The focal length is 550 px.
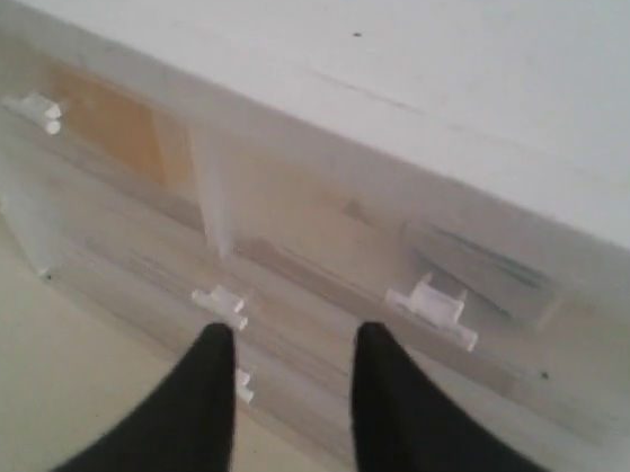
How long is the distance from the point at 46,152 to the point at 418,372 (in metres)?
0.235

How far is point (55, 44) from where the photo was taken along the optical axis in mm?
178

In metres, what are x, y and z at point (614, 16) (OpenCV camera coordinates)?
(0.101, -0.074, 0.188)

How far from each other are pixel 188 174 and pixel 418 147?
0.349 ft

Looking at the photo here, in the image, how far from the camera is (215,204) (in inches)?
8.63

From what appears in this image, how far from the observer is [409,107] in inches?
5.86

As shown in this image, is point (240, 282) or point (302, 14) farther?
point (240, 282)

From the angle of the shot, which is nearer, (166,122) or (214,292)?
(166,122)

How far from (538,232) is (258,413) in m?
0.246

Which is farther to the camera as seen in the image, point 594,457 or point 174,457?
point 594,457

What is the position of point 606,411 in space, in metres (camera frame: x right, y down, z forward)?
(0.093, 0.056, 0.184)

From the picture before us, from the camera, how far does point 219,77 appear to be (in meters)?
0.156

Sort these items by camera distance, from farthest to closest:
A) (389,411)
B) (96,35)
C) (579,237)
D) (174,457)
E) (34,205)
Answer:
(34,205) > (96,35) > (579,237) > (389,411) > (174,457)

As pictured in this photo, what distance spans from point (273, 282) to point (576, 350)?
118mm

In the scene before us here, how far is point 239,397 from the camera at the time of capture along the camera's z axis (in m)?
0.338

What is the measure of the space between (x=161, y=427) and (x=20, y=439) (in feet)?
0.977

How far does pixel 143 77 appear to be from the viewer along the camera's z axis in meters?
0.166

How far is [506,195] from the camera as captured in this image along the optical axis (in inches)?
5.14

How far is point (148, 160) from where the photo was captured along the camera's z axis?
8.80 inches

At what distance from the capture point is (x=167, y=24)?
0.567 feet

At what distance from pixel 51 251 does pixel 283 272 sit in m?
0.206

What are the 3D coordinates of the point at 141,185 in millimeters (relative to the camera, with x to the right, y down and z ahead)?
(-76, -22, 241)

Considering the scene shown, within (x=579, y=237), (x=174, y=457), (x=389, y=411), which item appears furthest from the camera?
(x=579, y=237)
